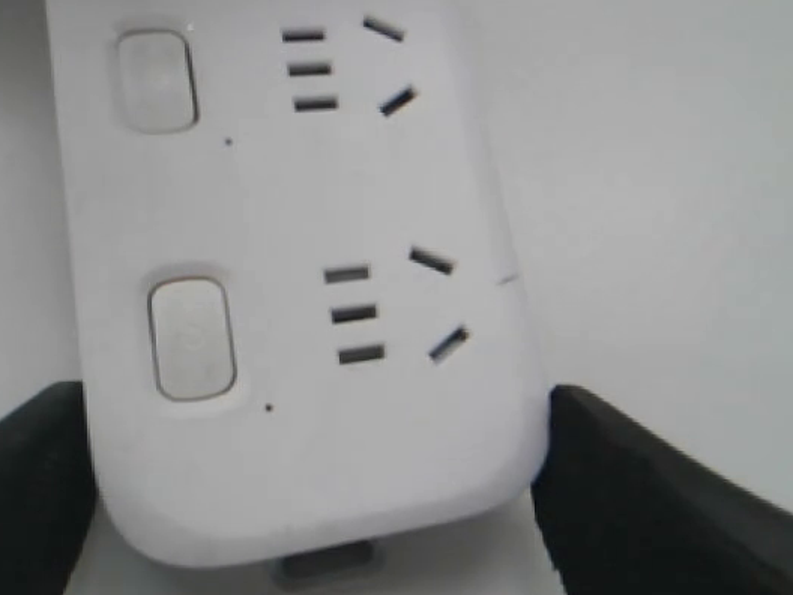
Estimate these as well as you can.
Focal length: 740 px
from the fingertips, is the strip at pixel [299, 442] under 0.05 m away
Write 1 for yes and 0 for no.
1

